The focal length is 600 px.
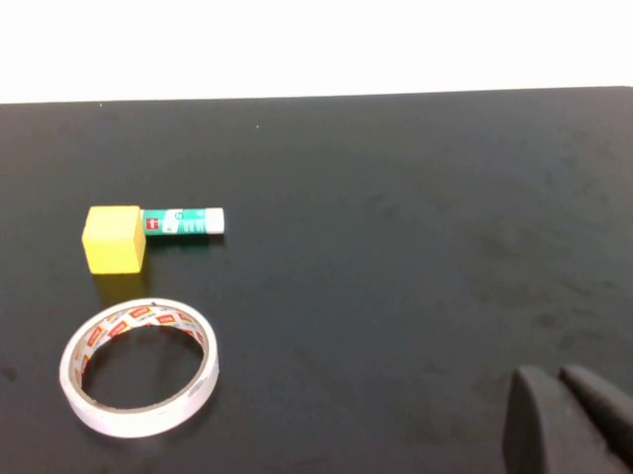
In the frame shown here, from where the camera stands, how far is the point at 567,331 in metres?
0.429

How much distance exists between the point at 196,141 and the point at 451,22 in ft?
1.009

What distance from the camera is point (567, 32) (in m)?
0.679

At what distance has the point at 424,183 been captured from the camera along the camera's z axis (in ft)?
1.834

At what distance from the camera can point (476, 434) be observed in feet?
1.203

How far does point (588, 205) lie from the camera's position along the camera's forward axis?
1.779 ft

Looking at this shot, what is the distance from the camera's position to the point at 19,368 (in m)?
0.394

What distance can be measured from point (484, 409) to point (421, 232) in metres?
0.171

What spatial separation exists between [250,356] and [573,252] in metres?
0.280

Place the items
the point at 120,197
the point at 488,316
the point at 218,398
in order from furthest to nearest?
1. the point at 120,197
2. the point at 488,316
3. the point at 218,398

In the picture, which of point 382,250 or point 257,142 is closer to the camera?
point 382,250

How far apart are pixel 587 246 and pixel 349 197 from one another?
0.203 metres

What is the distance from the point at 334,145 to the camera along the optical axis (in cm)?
60.2

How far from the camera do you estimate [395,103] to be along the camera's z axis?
2.194 feet

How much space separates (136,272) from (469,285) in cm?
25.5

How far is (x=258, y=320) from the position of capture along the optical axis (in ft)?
1.405

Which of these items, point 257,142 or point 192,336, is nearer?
point 192,336

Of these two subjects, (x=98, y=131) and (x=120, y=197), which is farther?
(x=98, y=131)

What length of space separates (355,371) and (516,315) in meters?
0.132

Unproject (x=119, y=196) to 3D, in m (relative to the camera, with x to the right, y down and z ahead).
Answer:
(-0.167, -0.042, 0.530)

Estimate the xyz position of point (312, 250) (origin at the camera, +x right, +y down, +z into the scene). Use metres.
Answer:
(0.003, 0.005, 0.486)

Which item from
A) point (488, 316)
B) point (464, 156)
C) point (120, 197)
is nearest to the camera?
point (488, 316)

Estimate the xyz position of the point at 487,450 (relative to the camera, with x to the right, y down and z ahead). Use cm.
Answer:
(10.6, 12.4, 35.8)
